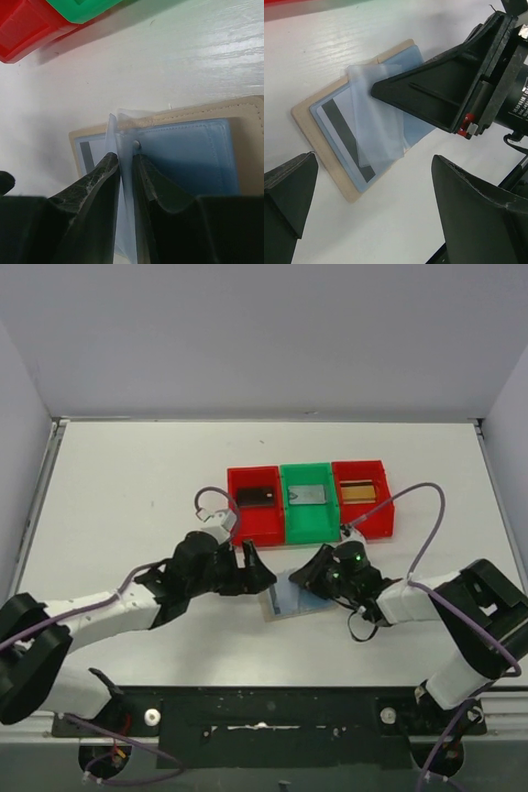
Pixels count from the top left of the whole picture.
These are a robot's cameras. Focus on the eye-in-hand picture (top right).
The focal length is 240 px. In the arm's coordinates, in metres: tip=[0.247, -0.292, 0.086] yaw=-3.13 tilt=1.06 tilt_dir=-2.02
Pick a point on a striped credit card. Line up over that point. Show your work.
Striped credit card: at (342, 130)
Spot straight below the gripper: (321, 151)
Error right in the image ≈ 0.019 m
Error up in the image ≈ 0.020 m
Image right, in the arm's axes = (cos(yaw), sin(yaw)) = (cos(-3.13), sin(-3.13)) = (-1.000, -0.012)
Image up, in the arm's axes = (-sin(yaw), cos(yaw)) = (0.012, -1.000)
Move = error right · image right + error up · image up = 0.019 · (-1.000, -0.012) + 0.020 · (0.012, -1.000) = (-0.019, -0.020) m
Target = tip + move = (0.247, -0.292) + (-0.019, -0.020) = (0.228, -0.312) m
Length of the move = √((-0.019)² + (-0.020)²) = 0.028 m
Lined up before the move (within 0.02 m)? 0.028 ≥ 0.02, so no
